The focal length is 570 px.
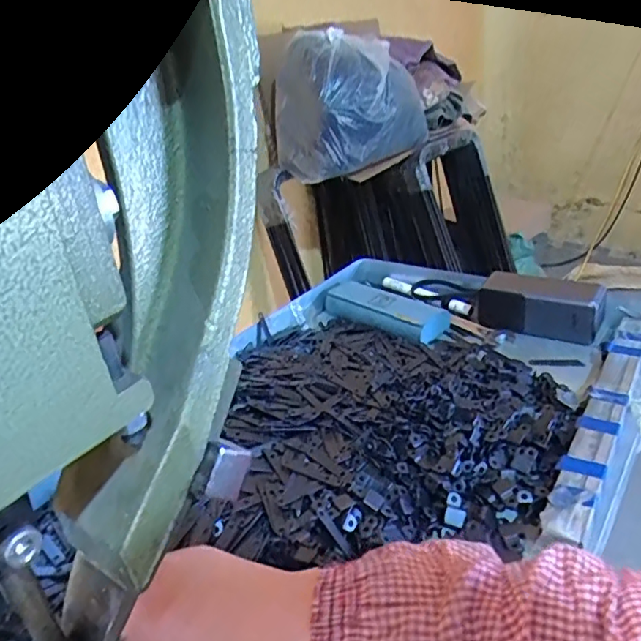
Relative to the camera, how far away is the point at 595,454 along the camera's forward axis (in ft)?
1.463

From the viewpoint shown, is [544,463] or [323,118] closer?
[544,463]

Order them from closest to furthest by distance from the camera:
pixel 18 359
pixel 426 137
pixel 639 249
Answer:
pixel 18 359
pixel 426 137
pixel 639 249

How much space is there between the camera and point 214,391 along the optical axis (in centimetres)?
21.9

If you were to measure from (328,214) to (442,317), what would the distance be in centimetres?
113.8

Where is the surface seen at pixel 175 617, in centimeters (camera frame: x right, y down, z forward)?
(-7.3, 14.8, 28.5)

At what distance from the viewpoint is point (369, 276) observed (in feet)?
2.718

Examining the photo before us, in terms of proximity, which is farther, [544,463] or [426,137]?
[426,137]

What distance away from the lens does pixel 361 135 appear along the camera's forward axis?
1352 millimetres

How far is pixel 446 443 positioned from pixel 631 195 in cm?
222.8

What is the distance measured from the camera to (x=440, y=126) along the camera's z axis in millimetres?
1545

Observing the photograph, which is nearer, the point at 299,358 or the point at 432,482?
the point at 432,482

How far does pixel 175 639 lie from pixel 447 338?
0.464 metres

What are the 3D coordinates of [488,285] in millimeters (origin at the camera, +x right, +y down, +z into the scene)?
(193, -40, 656)

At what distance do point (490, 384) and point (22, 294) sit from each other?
0.470 meters

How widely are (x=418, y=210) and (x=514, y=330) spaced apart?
97.9 cm

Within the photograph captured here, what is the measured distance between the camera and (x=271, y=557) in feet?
1.276

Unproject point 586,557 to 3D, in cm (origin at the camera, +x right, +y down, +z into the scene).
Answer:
(14.3, 12.7, 30.6)

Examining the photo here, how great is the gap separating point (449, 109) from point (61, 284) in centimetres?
154.3

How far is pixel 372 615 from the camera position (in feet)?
0.926

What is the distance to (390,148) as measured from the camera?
1.456 m

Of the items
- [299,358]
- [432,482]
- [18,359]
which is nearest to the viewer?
[18,359]

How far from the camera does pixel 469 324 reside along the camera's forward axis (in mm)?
678
